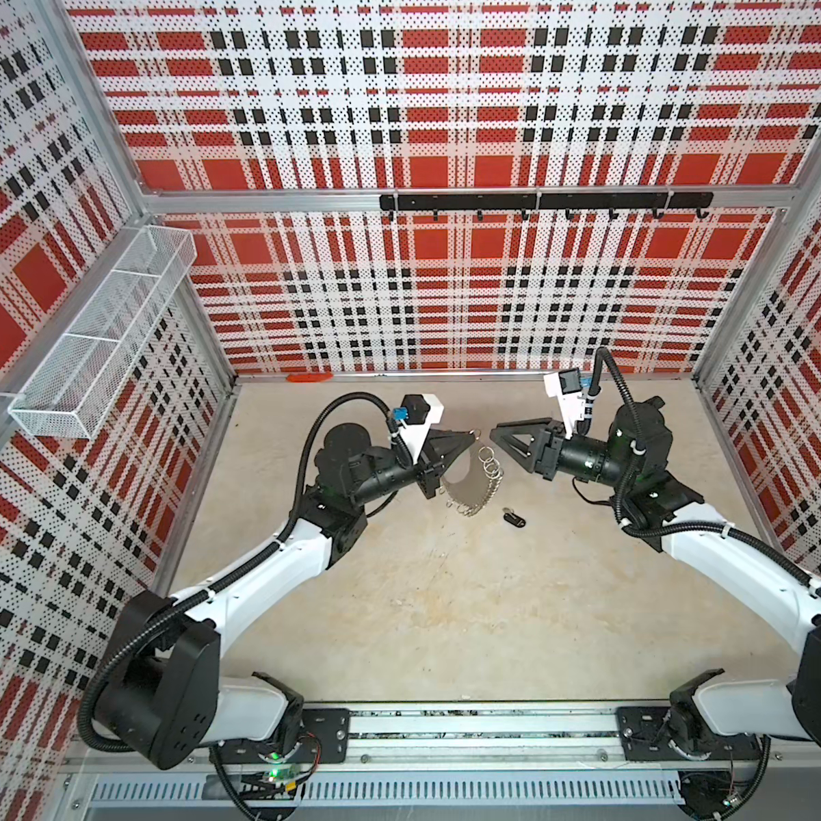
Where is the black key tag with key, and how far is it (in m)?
(510, 516), 0.990 m
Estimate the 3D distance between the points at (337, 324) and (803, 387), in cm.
97.5
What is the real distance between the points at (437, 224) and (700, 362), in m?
0.74
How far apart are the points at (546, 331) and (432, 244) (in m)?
0.36
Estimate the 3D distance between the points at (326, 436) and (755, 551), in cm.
48.7
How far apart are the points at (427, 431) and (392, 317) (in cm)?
59.7
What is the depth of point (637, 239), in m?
1.01
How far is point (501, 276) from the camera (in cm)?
109.3
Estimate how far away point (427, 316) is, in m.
1.18
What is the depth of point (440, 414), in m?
0.65
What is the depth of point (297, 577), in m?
0.56
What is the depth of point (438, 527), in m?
0.98
